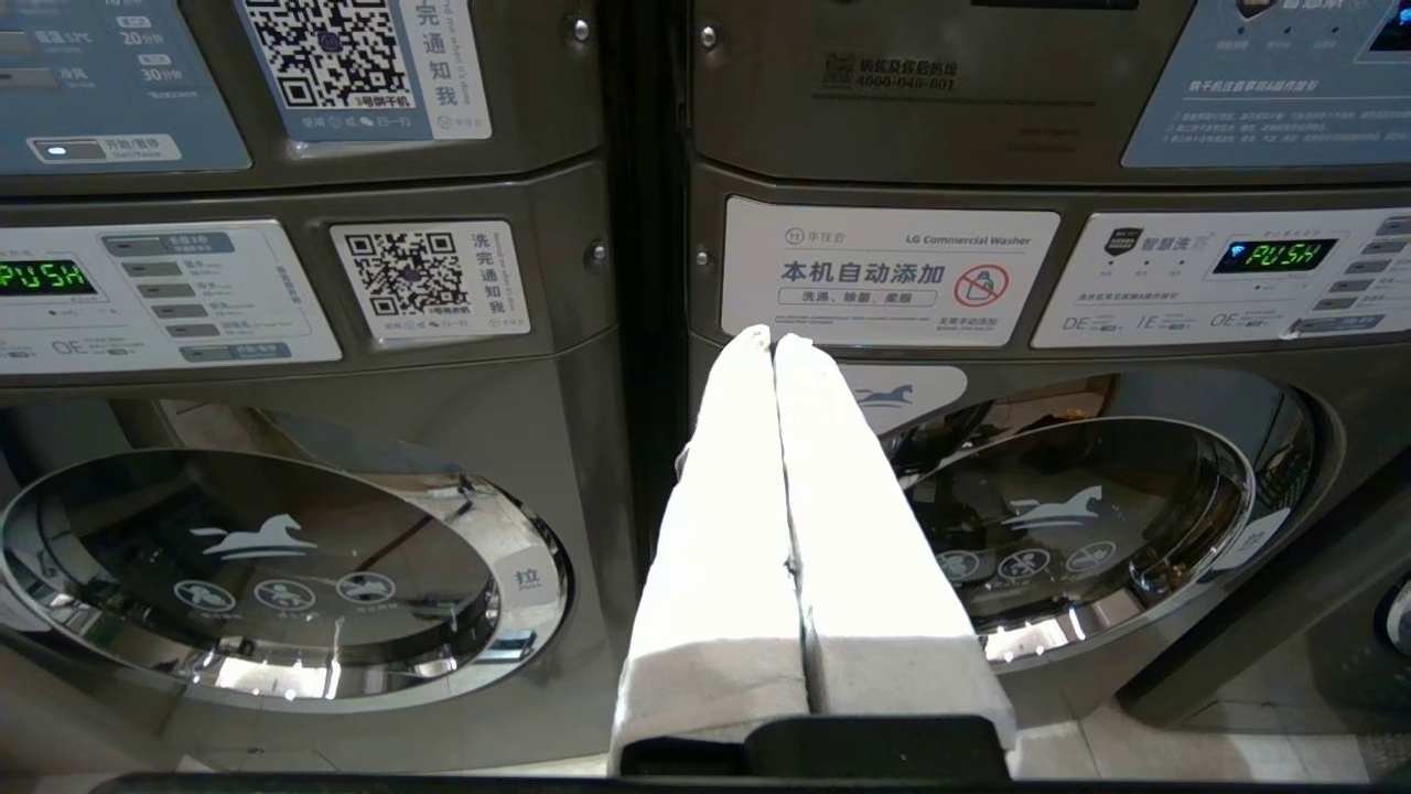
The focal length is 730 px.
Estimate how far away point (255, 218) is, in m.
0.380
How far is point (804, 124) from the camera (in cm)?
36.3
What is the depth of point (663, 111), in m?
0.407
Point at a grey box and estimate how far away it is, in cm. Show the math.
Location: (139, 268)
Endpoints: (125, 270), (179, 268)
Span in pixels = √((179 − 125)² + (270 − 268)²) = 54 px
Actual span ≈ 2.9 cm
Depth = focal length × actual span ÷ span in pixels = 730 × 2.9 ÷ 54 = 39.2 cm
